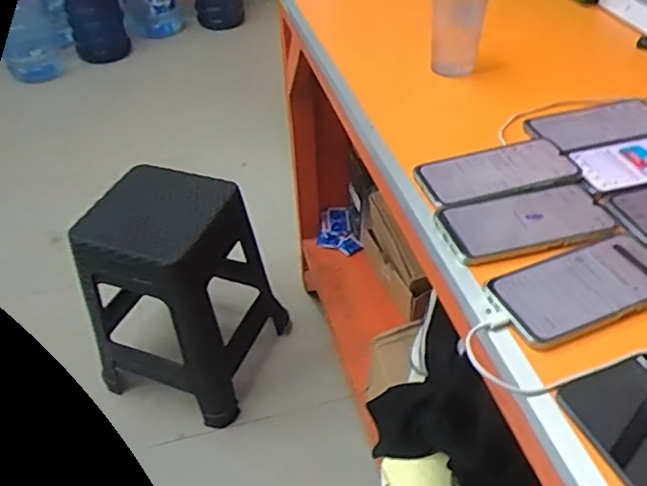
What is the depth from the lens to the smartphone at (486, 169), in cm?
64.1
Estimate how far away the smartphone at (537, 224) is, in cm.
58.4
